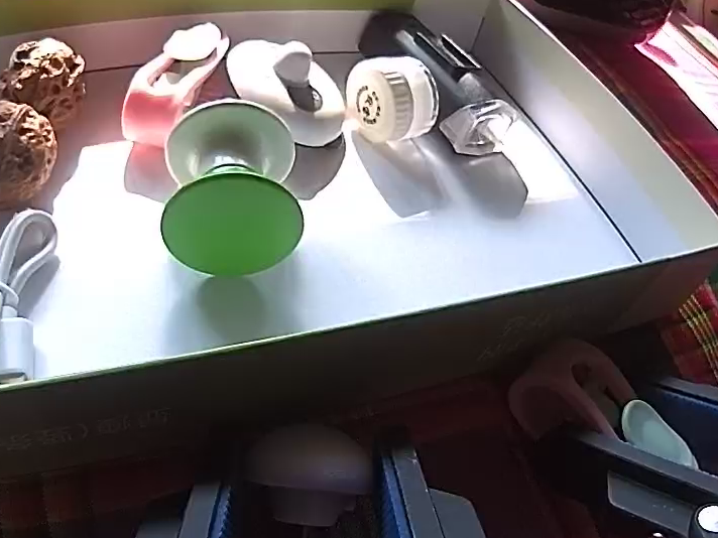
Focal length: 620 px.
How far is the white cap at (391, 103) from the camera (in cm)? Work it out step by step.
Physical size ≈ 2.9 cm
Edges: (390, 56), (393, 146)
Apparent size = √((393 - 390)² + (146 - 56)²) = 90 px
Depth = focal length × physical size / apparent size = 620 × 2.9 / 90 = 20.0 cm
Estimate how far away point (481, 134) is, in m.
0.20
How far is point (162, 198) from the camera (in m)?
0.17
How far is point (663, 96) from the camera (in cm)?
28.0
